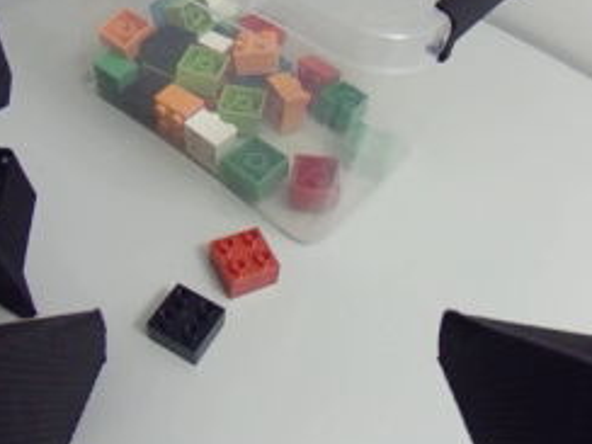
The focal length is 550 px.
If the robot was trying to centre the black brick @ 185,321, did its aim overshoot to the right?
yes

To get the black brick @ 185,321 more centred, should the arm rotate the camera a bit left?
yes

